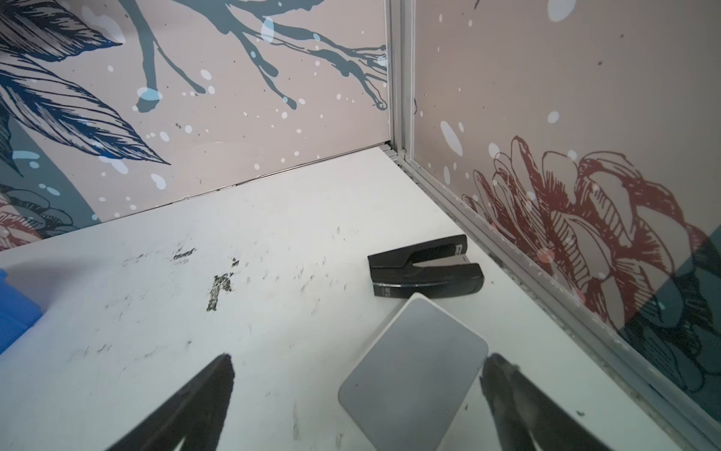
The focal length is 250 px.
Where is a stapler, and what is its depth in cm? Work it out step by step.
Location: (425, 273)
Edges: (372, 283), (470, 263)
Apparent span = sqrt((470 - 372)**2 + (283 - 263)**2) = 100 px
Physical span ~ 9.2 cm
Depth = focal length * physical span / apparent span = 250 * 9.2 / 100 = 23.0 cm
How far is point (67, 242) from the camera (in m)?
0.375
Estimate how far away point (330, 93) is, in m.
0.461
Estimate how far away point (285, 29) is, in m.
0.393
